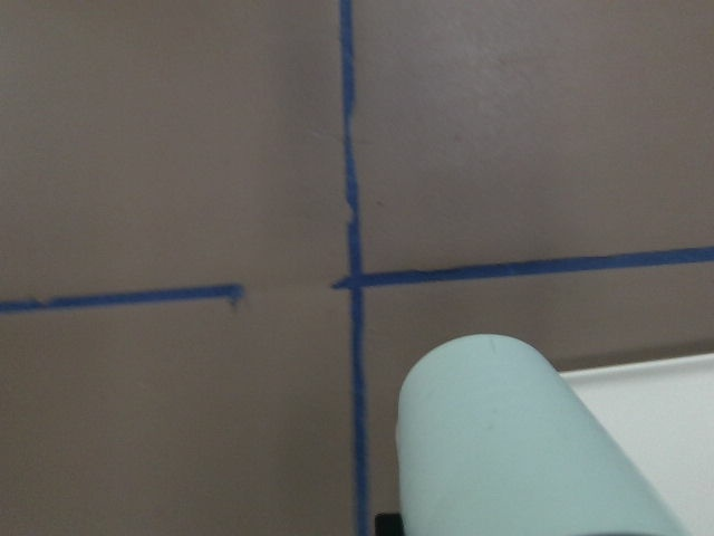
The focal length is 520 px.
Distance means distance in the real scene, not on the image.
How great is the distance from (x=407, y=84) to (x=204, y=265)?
0.689 feet

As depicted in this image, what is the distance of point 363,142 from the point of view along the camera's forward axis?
1.292 ft

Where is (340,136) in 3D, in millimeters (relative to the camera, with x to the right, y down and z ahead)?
(-14, -100, 397)

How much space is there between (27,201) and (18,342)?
0.392ft

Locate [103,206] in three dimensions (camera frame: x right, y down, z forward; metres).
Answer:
(-0.212, -0.050, 0.427)

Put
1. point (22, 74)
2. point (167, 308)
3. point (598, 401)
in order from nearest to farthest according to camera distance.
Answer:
1. point (598, 401)
2. point (167, 308)
3. point (22, 74)

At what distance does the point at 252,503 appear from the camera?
0.379m

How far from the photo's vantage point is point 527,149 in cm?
37.0

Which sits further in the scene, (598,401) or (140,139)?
(140,139)

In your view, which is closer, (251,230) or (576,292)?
(576,292)

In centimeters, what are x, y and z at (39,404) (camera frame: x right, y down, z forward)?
(-26.0, 11.3, 41.9)

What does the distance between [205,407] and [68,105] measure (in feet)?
0.934

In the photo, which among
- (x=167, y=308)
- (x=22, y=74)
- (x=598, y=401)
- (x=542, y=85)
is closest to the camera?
(x=598, y=401)

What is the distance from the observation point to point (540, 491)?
0.321ft

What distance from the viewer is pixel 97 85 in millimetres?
441

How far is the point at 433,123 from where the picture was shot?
0.385 meters

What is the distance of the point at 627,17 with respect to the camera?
0.367 m

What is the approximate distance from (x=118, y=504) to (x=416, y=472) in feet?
1.204

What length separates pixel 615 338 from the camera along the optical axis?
34.6 cm

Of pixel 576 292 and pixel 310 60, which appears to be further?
pixel 310 60

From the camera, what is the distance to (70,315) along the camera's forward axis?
1.384 ft

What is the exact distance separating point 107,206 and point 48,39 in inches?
6.65

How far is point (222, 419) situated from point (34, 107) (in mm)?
319
